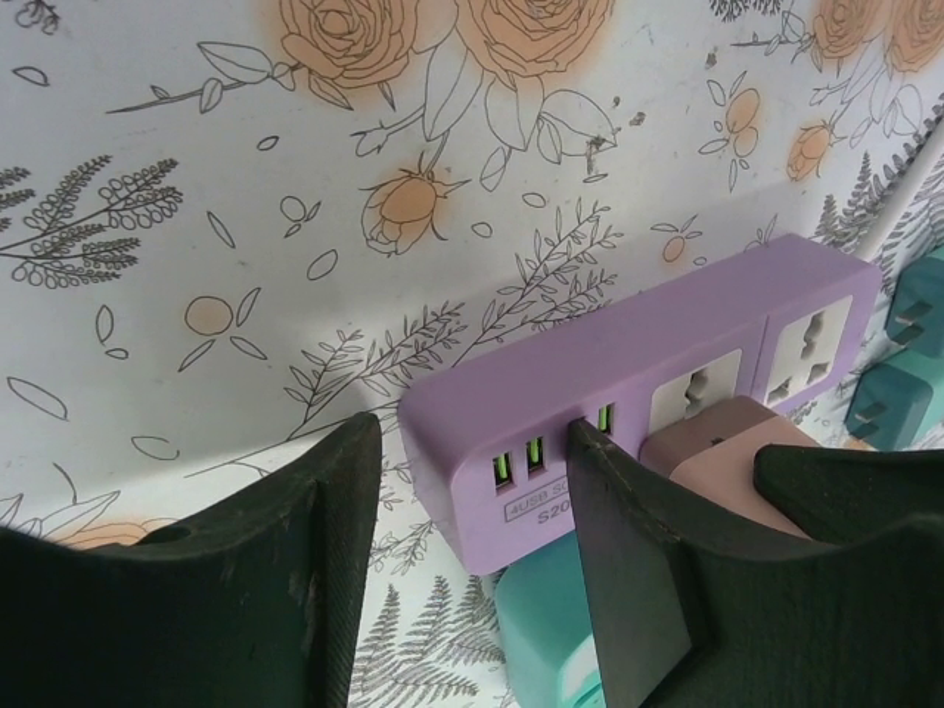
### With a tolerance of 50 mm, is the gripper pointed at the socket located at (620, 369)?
Yes

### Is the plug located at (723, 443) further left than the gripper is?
No

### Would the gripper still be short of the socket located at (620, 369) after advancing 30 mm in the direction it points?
No

